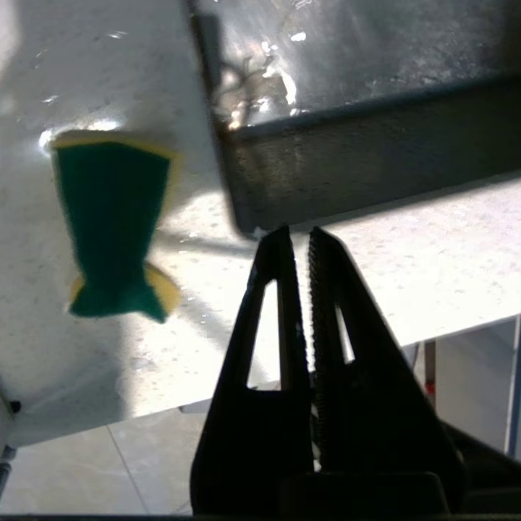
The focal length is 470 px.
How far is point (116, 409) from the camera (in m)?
0.293
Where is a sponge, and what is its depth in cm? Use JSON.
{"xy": [112, 168], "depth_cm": 23.7}
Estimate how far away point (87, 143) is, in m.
0.234
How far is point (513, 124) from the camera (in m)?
0.357
